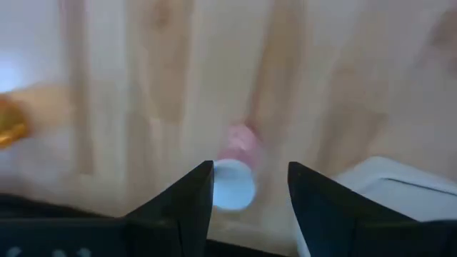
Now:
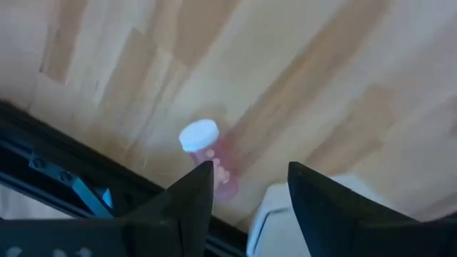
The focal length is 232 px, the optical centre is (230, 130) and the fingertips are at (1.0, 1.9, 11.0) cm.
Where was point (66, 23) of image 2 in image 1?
[81, 129]
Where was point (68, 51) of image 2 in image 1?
[90, 148]
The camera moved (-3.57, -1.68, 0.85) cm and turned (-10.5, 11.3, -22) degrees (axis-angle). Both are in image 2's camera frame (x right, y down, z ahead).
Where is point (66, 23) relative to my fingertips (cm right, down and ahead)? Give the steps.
Same point in image 1: (81, 129)
Lens distortion: small
Corrected for the turn = (81, 129) rotated by (10.5, -11.3, 22) degrees = (21, 4)
Disparity in x = 21 - 66 = -45 px
Pixels from centre = 21 - 230 = -209 px
Depth = (focal length · move right - pixels from centre · move ahead) / disparity = (232 · (-3.57) - (-209) · 0.85) / (-45) = (-828.24 - (-177.65)) / (-45) = -650.59 / (-45) = 14.5 cm
Right of the camera = (x - centre x) · depth / focal length = (66 - 230) · 14.5 / 232 = -10.2 cm
Down from the camera = (y - centre y) · depth / focal length = (23 - 130) · 14.5 / 232 = -6.7 cm
From the fingertips = (right, down, depth) - fingertips = (-10.2, -6.7, 14.5) - (1.0, 1.9, 11.0) = (-11.2, -8.6, 3.5) cm
Between the fingers? no
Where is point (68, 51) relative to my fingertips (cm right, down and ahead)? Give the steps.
Same point in image 1: (90, 148)
Lens distortion: small
Corrected for the turn = (90, 148) rotated by (10.5, -11.3, 22) degrees = (27, 32)
Disparity in x = 27 - 68 = -41 px
Pixels from centre = 27 - 230 = -203 px
Depth = (focal length · move right - pixels from centre · move ahead) / disparity = (232 · (-3.57) - (-203) · 0.85) / (-41) = (-828.24 - (-172.55)) / (-41) = -655.69 / (-41) = 16.0 cm
Right of the camera = (x - centre x) · depth / focal length = (68 - 230) · 16.0 / 232 = -11.2 cm
Down from the camera = (y - centre y) · depth / focal length = (51 - 130) · 16.0 / 232 = -5.4 cm
From the fingertips = (right, down, depth) - fingertips = (-11.2, -5.4, 16.0) - (1.0, 1.9, 11.0) = (-12.2, -7.3, 5.0) cm
Between the fingers? no
